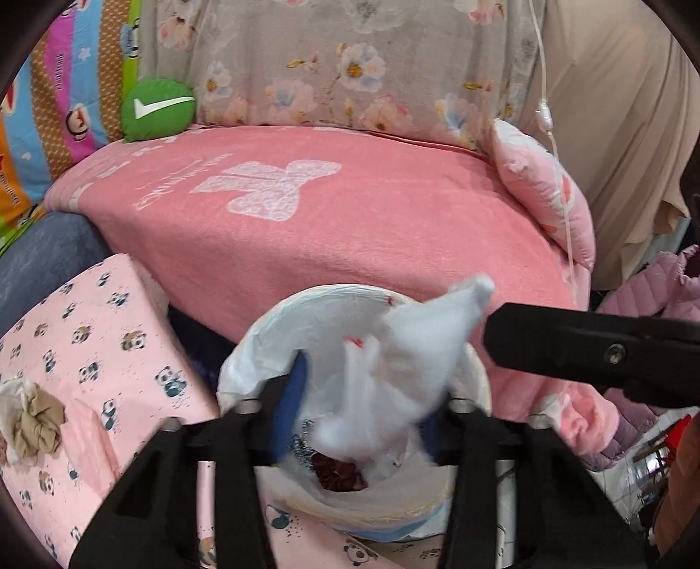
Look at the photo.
The green cushion near 159,114 sits 68.5 cm from the camera.
In the comparison between the pink pillow near 547,197 and the pink blanket near 350,219, the closer to the camera is the pink blanket.
The z-distance from the camera to the white-lined basket near 280,315 is 26.7 cm.
Measured point to point, the pink pillow near 547,197 and the spot at 274,204 are 54.8 cm apart.
The camera sees the spot at 192,247 at a depth of 34.4 cm.
Measured from the camera, the dark red scrunchie near 337,473 is 31.6 cm away.
The distance between the lens and the spot at 310,221 is 35.1 cm.
